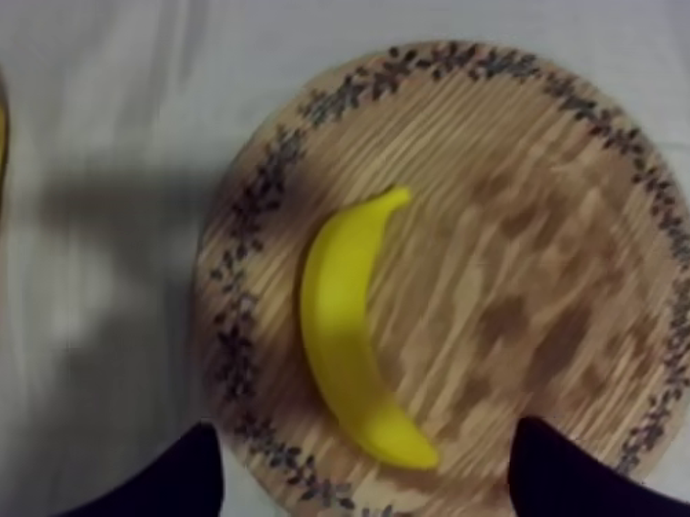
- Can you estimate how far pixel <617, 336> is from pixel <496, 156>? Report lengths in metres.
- 0.139m
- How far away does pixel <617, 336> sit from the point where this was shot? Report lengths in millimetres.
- It's roughly 306mm from the lens.
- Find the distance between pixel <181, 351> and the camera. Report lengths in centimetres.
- Close to 31.1cm.
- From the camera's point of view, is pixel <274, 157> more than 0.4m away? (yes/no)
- no
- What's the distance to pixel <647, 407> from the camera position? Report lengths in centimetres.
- Close to 29.9cm.
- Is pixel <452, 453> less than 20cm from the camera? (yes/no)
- no
